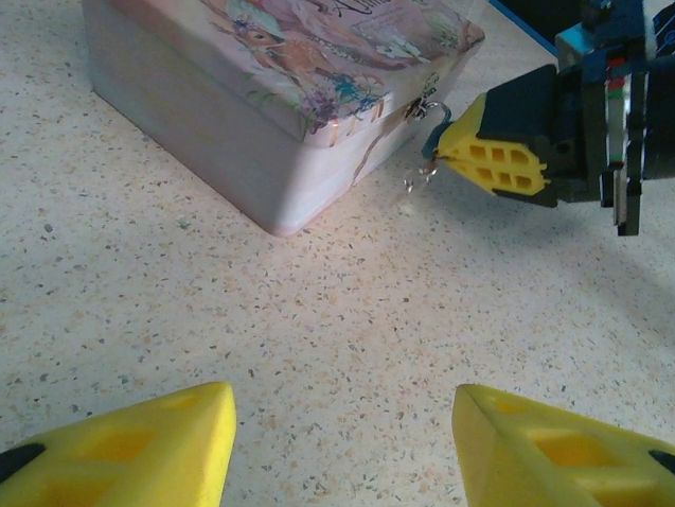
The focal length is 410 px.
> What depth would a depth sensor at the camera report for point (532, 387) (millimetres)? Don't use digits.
two hundred forty-four millimetres
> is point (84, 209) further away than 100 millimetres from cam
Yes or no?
yes
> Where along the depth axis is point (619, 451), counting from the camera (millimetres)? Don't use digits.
sixty-three millimetres
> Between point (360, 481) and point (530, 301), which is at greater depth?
point (530, 301)
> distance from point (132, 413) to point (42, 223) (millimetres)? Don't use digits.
one hundred seventy-six millimetres
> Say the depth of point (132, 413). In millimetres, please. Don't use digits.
seventy-five millimetres
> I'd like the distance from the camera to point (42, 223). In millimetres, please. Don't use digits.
two hundred five millimetres
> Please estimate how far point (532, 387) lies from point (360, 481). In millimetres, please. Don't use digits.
one hundred twenty-five millimetres
